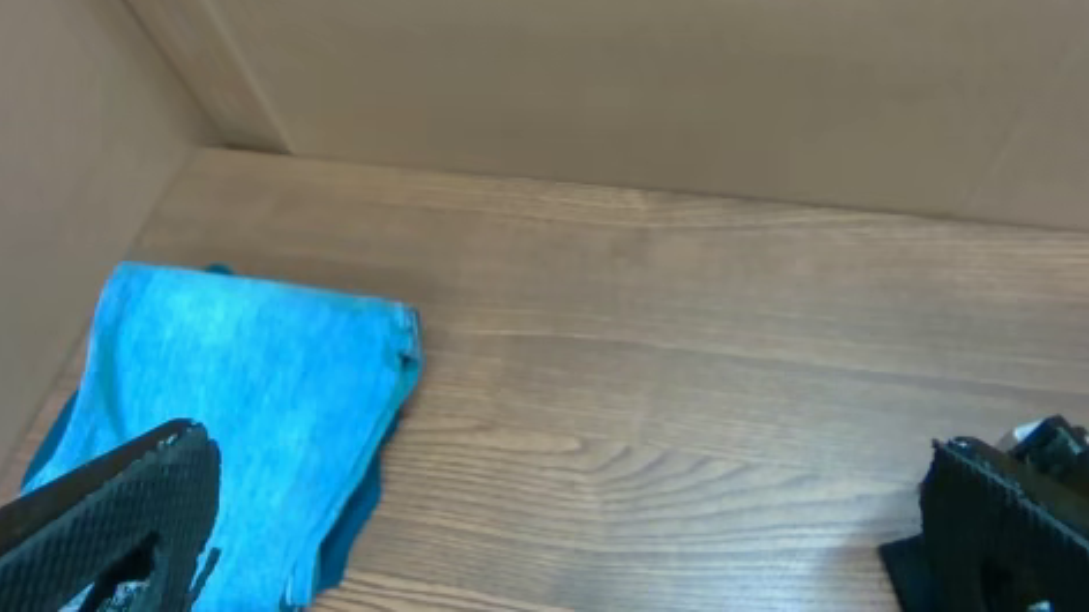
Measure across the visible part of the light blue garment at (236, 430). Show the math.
Actual span: about 21.6 cm
Endpoints: (86, 370), (358, 480)
Span in the image = sqrt((358 - 86)^2 + (480 - 370)^2) = 293 px
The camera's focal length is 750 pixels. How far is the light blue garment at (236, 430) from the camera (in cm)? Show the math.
Distance from the camera = focal length * actual span / span in the image = 750 * 21.6 / 293 = 55.3 cm
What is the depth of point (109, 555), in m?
0.075
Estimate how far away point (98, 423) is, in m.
0.530
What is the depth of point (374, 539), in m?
0.571
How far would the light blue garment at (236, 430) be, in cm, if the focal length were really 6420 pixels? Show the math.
Distance from the camera = focal length * actual span / span in the image = 6420 * 21.6 / 293 = 473.3 cm
